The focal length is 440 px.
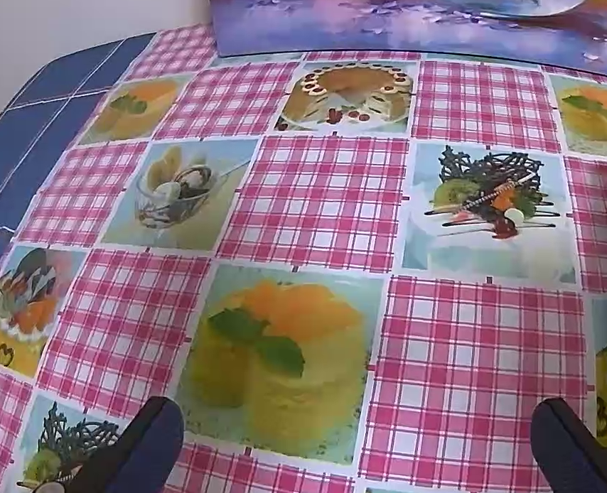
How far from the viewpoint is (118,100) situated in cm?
48.5

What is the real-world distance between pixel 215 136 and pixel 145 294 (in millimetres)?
164

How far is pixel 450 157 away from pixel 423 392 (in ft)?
0.597

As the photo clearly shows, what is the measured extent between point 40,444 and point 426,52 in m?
0.489

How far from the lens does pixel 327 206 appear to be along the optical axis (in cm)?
31.1

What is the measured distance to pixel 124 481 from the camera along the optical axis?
7.5cm

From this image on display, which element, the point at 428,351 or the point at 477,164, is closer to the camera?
the point at 428,351

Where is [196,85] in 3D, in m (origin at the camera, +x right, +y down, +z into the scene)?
(-0.122, -0.180, 0.456)

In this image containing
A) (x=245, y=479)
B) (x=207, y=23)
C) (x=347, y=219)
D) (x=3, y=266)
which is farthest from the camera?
(x=207, y=23)

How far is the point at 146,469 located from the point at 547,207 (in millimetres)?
291

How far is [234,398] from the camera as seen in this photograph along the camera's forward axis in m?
0.243

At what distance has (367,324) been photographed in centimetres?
25.2

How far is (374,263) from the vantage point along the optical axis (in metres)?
0.276

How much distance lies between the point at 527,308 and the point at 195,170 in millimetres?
283

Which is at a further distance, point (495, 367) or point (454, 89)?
point (454, 89)

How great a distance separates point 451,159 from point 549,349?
0.530ft

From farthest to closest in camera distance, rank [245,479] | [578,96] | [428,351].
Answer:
[578,96]
[428,351]
[245,479]

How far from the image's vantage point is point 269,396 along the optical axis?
0.785 ft

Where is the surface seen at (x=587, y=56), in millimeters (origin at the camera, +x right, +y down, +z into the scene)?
(278, -200, 341)

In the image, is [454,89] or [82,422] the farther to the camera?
[454,89]

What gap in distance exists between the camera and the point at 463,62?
386mm

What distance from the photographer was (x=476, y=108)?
0.343 m

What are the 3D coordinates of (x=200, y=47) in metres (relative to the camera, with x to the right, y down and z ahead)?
(-0.139, -0.258, 0.515)
